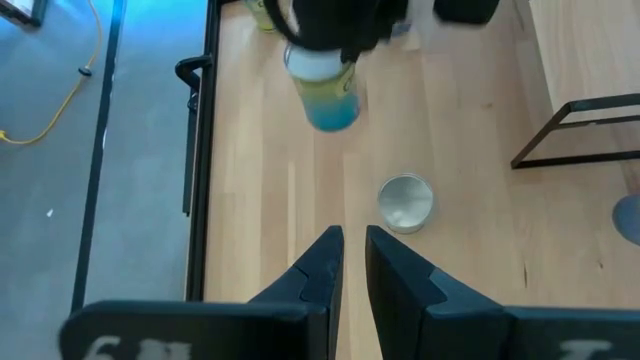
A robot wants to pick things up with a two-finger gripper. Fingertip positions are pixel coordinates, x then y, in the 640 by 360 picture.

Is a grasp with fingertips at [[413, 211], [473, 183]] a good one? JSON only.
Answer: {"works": false, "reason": "finger_hits_object"}

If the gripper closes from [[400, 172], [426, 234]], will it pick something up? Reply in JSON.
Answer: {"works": true}

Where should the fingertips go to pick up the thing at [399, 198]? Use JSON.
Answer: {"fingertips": [[372, 204], [439, 206]]}

